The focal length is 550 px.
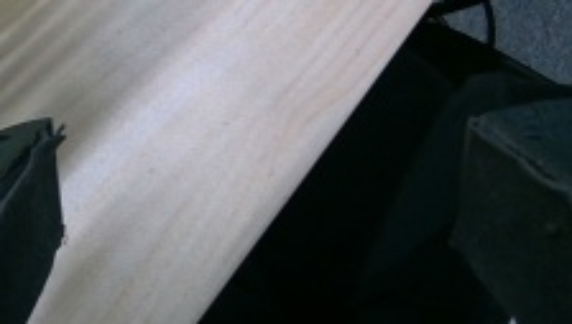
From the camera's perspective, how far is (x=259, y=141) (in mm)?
132

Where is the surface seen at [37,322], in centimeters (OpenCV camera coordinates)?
(-4.8, 3.1, 10.5)

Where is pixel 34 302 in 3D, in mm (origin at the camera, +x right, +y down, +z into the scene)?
(-39, 22, 83)

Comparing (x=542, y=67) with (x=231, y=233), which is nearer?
(x=231, y=233)

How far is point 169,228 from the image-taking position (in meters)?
0.12

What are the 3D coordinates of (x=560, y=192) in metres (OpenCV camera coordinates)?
(0.034, 0.004, 0.075)

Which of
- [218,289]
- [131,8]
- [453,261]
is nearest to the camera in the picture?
[218,289]

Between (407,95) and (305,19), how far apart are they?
0.14m

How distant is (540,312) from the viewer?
8.2cm

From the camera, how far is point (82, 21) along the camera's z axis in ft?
0.44

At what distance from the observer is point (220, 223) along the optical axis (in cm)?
12.2

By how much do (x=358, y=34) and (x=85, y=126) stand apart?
77 mm

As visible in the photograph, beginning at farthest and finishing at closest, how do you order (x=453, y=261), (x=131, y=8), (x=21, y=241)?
(x=453, y=261) → (x=131, y=8) → (x=21, y=241)

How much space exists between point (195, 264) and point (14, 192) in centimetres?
5.1

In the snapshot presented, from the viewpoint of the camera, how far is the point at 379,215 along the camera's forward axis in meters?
0.26

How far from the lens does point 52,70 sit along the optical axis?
12.6 cm

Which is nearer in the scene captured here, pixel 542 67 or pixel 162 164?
pixel 162 164

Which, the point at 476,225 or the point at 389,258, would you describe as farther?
the point at 389,258

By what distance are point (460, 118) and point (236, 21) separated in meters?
0.17

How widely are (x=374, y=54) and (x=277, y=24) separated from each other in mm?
27

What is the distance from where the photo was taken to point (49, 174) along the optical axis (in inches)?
3.40

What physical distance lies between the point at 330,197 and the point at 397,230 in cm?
3.1

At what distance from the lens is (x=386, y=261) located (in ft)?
0.81
